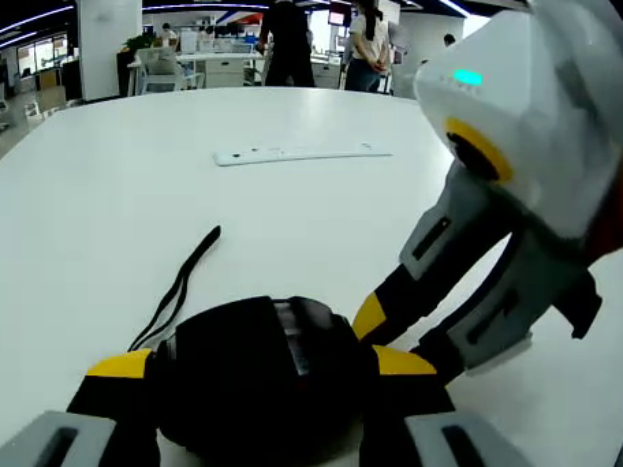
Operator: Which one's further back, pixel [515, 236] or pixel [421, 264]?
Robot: pixel [421, 264]
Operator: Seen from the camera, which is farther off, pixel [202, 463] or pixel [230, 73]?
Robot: pixel [230, 73]
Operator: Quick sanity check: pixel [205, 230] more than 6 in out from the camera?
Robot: Yes
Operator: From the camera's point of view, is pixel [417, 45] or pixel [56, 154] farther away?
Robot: pixel [417, 45]
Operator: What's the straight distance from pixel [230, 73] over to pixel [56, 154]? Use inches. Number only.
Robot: 109.7
